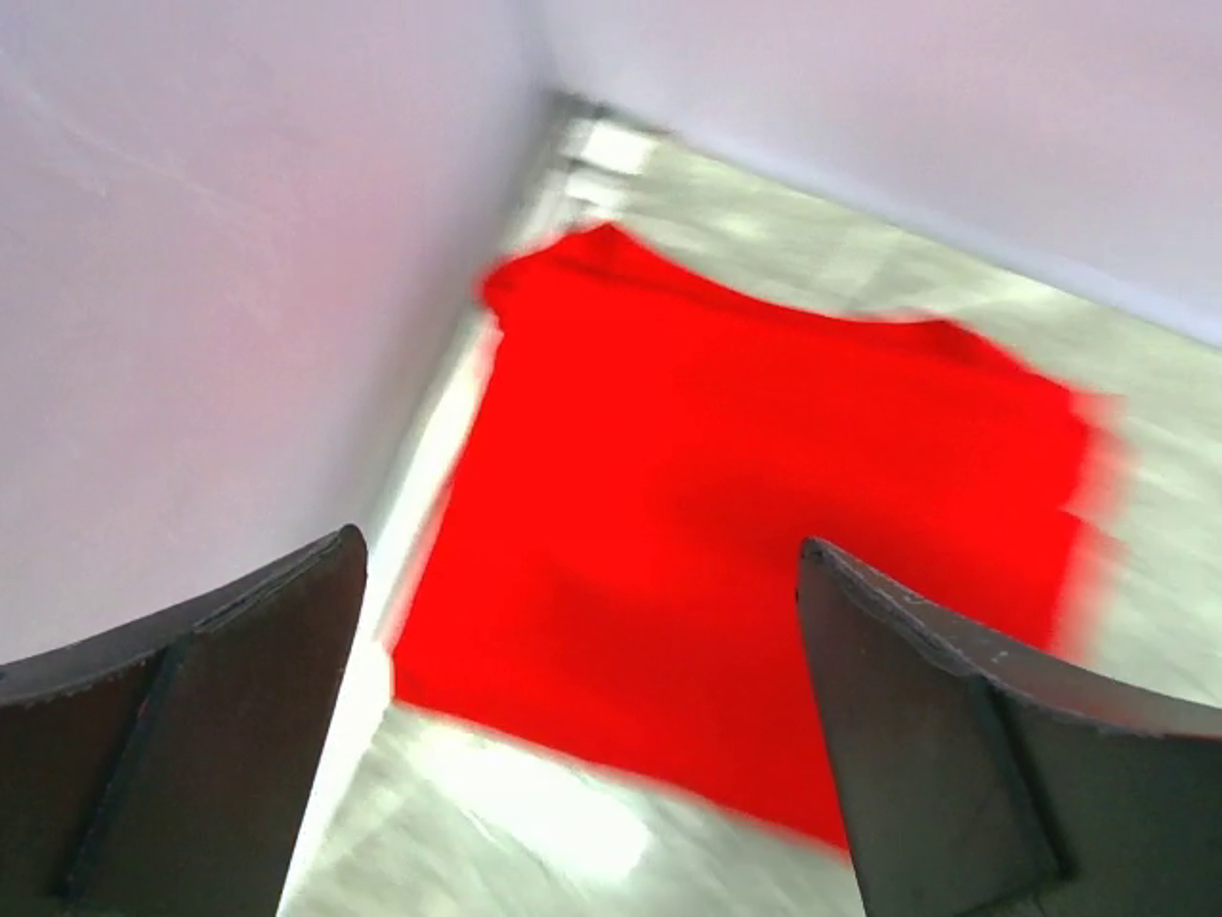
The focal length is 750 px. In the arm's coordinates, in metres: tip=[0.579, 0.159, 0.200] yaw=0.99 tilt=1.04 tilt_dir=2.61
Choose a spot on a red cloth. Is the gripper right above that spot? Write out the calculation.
Red cloth: at (676, 425)
Going straight down, the gripper lands at: (635, 568)
Gap right in the picture: about 0.019 m
Gap up in the picture: about 0.063 m
Picture right, in the arm's axes = (cos(yaw), sin(yaw)) = (cos(0.99), sin(0.99)) = (0.549, 0.836)
Picture up, in the arm's axes = (-sin(yaw), cos(yaw)) = (-0.836, 0.549)
Move = gap right * picture right + gap up * picture up = 0.019 * (0.549, 0.836) + 0.063 * (-0.836, 0.549) = (-0.042, 0.050) m
Goal = tip + move = (0.579, 0.159) + (-0.042, 0.050) = (0.537, 0.209) m
Distance to move = sqrt((-0.042)^2 + 0.050^2) = 0.065 m
Lined up (within 0.02 m)? 0.065 >= 0.02, so no
